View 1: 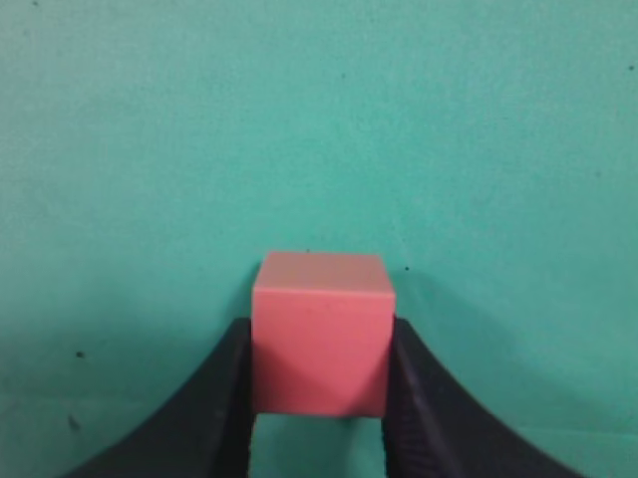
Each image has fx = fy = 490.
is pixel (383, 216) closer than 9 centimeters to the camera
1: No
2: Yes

1: No

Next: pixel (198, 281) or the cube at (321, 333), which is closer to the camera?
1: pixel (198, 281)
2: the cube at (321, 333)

2: the cube at (321, 333)

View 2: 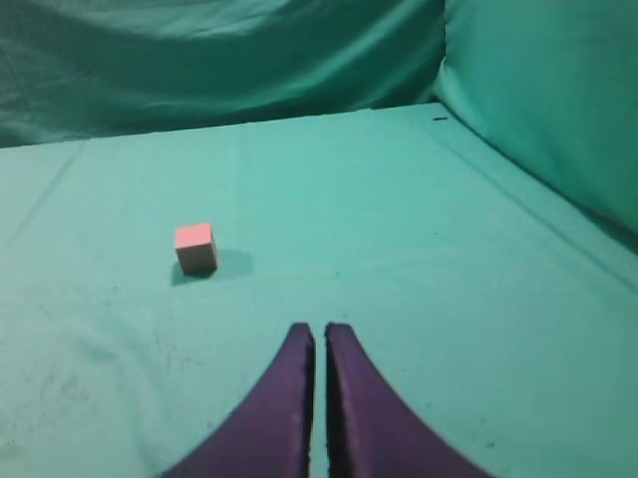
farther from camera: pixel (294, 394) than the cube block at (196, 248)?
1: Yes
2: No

2: No

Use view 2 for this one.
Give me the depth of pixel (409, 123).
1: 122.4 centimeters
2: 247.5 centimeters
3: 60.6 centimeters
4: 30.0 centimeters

3: 60.6 centimeters

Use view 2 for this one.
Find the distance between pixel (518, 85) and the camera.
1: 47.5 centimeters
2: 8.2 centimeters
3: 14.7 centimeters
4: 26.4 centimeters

1: 47.5 centimeters

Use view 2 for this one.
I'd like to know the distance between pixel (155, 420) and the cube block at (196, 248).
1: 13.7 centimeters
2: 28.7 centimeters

1: 13.7 centimeters

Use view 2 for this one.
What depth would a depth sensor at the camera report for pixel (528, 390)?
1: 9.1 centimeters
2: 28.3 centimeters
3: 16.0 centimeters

2: 28.3 centimeters

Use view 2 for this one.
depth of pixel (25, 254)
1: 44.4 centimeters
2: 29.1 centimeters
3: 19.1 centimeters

1: 44.4 centimeters

